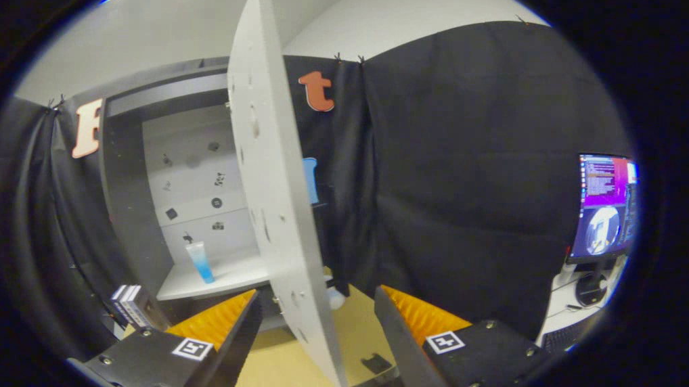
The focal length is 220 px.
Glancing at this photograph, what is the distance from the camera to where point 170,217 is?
593mm

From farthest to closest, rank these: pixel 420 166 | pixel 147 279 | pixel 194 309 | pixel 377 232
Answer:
pixel 377 232
pixel 420 166
pixel 194 309
pixel 147 279

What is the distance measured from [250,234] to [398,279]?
3.317 feet

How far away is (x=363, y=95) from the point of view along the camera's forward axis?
1.224 m

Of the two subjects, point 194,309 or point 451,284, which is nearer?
point 194,309

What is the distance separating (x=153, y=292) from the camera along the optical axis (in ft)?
1.197

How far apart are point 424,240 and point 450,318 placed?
1113 mm

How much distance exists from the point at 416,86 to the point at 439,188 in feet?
1.944

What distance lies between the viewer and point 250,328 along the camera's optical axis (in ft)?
0.327

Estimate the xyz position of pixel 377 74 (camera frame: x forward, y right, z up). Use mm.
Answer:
(1120, 214, 797)

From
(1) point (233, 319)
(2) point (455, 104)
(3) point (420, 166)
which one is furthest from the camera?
(3) point (420, 166)

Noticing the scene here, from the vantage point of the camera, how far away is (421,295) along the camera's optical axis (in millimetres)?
1167

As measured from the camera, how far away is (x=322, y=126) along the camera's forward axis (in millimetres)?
1142

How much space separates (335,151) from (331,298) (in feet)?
2.788

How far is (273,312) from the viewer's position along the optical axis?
59.3 centimetres

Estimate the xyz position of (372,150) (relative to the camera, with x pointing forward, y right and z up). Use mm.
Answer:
(1289, 170, 292)

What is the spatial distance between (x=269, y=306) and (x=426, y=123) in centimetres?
111.4

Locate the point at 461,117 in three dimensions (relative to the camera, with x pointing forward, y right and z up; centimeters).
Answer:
(83.2, 52.4, 38.8)

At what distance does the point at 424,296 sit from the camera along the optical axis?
115.3 cm

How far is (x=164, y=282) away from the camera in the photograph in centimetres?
46.0

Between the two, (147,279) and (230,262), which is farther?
(230,262)

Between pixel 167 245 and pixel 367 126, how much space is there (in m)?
1.216

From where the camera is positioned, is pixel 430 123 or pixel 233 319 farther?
pixel 430 123
